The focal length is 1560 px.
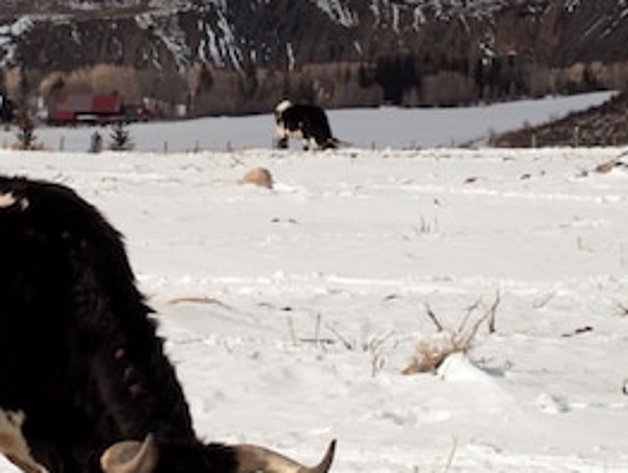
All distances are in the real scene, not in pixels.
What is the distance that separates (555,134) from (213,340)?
1907 inches

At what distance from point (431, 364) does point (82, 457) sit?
580 centimetres

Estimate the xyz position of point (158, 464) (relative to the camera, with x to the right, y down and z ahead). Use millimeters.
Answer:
(-730, 1069, 7344)

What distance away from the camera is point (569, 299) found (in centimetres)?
1748

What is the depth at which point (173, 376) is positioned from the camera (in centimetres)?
787

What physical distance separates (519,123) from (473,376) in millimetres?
64977

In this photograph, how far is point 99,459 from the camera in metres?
7.51

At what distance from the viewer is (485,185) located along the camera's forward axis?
27.8 metres

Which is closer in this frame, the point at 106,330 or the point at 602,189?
the point at 106,330

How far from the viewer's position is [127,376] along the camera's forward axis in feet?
25.0

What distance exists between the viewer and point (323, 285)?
60.2 ft

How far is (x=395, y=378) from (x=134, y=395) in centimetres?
538

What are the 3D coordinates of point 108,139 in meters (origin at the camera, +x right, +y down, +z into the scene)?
(-9.91, -4.66, 74.68)

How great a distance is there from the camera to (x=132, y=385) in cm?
760

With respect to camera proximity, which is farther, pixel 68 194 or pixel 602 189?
pixel 602 189

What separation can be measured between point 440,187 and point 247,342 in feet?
45.7

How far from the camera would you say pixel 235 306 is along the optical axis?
53.8 ft

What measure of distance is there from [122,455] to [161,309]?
8213mm

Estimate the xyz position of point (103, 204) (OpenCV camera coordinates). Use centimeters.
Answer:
(-339, -52, 2501)

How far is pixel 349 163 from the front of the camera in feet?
108
